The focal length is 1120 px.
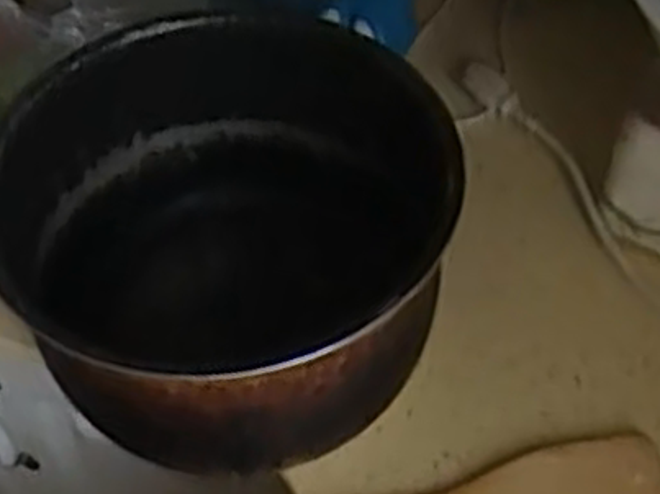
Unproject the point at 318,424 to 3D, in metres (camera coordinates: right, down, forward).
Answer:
(-0.006, 0.087, 0.548)

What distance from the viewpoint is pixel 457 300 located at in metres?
0.629

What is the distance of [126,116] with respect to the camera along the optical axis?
637 mm

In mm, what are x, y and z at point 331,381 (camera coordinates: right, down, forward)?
(1, 62, 514)

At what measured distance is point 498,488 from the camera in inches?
22.16

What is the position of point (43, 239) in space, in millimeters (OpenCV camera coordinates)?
(-158, -4, 623)

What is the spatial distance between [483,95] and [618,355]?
0.207 metres

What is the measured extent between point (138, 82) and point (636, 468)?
33.7cm

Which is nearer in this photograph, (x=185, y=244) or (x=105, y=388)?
(x=105, y=388)

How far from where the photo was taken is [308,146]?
665 mm

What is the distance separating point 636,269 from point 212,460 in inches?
10.81

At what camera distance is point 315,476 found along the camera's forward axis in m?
0.584

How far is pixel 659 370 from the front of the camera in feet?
2.002

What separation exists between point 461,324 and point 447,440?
7.0 centimetres

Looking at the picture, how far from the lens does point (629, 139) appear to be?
60.7cm

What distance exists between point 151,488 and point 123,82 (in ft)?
1.210

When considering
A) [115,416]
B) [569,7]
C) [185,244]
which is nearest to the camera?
[115,416]

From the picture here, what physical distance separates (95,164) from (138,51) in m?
0.074

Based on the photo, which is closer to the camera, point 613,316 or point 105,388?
point 105,388

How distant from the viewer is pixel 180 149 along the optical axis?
670mm

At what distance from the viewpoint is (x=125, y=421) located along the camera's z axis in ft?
1.811

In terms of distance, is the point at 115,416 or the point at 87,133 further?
the point at 87,133

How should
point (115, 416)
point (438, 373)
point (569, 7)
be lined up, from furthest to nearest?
point (569, 7)
point (438, 373)
point (115, 416)
